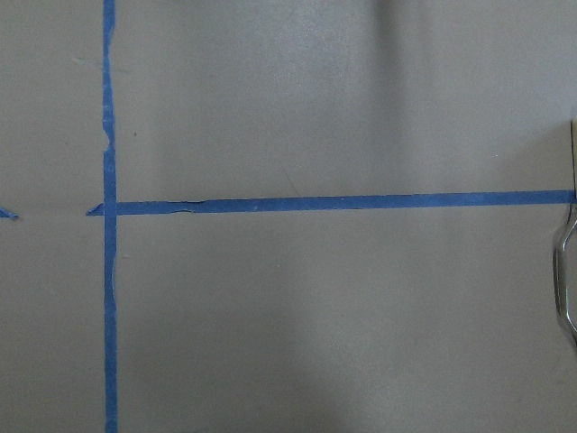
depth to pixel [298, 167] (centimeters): 32
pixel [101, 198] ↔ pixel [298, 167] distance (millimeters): 156
